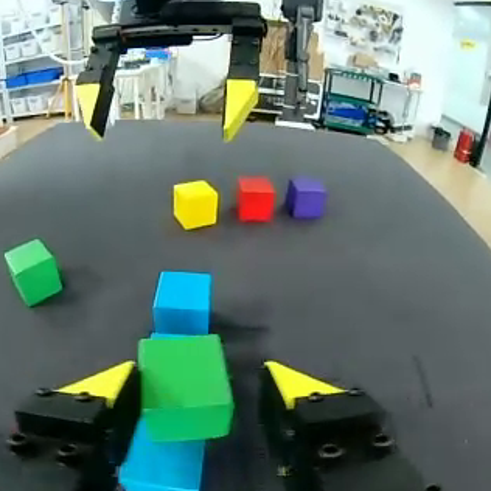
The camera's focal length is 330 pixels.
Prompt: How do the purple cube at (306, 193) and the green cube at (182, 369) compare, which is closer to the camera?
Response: The green cube.

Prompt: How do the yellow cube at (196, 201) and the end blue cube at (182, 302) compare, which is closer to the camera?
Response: The end blue cube.

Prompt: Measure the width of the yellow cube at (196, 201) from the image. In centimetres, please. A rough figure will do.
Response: 4 centimetres.

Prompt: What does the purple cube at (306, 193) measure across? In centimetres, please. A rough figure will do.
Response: 4 centimetres.

